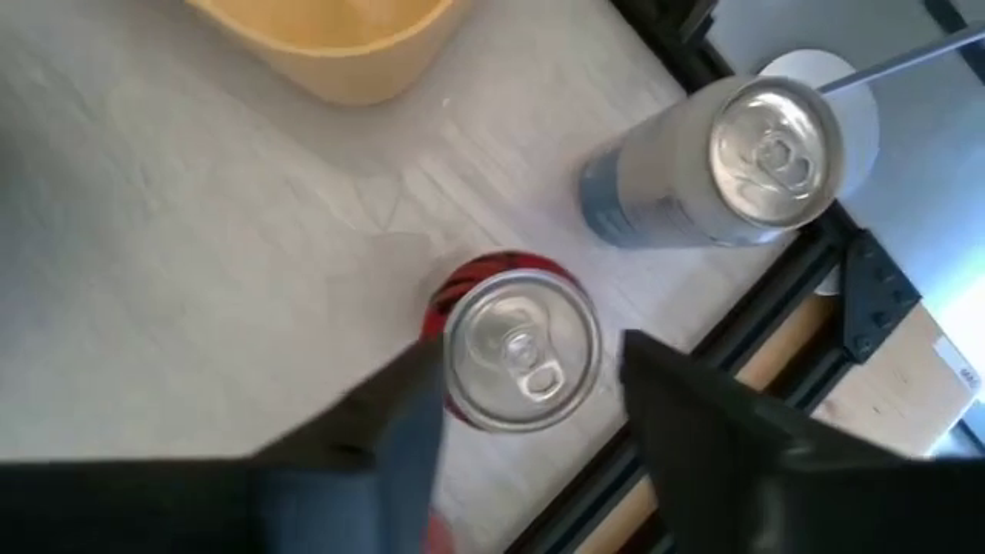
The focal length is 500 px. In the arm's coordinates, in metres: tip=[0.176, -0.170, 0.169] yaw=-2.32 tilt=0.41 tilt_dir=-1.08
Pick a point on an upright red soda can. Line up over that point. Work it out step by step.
Upright red soda can: at (520, 345)
Spot straight below the gripper: (509, 344)
Offset right in the image ~ 0.004 m
Offset up in the image ~ -0.001 m
Image right, in the arm's axes = (cos(yaw), sin(yaw)) = (cos(-2.32), sin(-2.32)) = (-0.681, -0.732)
Image up, in the arm's axes = (-sin(yaw), cos(yaw)) = (0.732, -0.681)
Move = offset right * image right + offset up * image up = 0.004 * (-0.681, -0.732) + (-0.001) * (0.732, -0.681) = (-0.003, -0.002) m
Goal = tip + move = (0.176, -0.170) + (-0.003, -0.002) = (0.173, -0.172) m
Distance to move = sqrt((-0.003)**2 + (-0.002)**2) = 0.004 m
Lined up to begin with (within 0.02 m)? 0.004 < 0.02, so yes
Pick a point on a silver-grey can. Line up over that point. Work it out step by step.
Silver-grey can: at (739, 162)
Spot straight below the gripper: (509, 344)
Offset right in the image ~ 0.086 m
Offset up in the image ~ 0.061 m
Image right, in the arm's axes = (cos(yaw), sin(yaw)) = (cos(-2.32), sin(-2.32)) = (-0.681, -0.732)
Image up, in the arm's axes = (-sin(yaw), cos(yaw)) = (0.732, -0.681)
Move = offset right * image right + offset up * image up = 0.086 * (-0.681, -0.732) + 0.061 * (0.732, -0.681) = (-0.014, -0.104) m
Goal = tip + move = (0.176, -0.170) + (-0.014, -0.104) = (0.162, -0.274) m
Distance to move = sqrt((-0.014)**2 + (-0.104)**2) = 0.105 m
Lined up to begin with (within 0.02 m)? 0.105 >= 0.02, so no
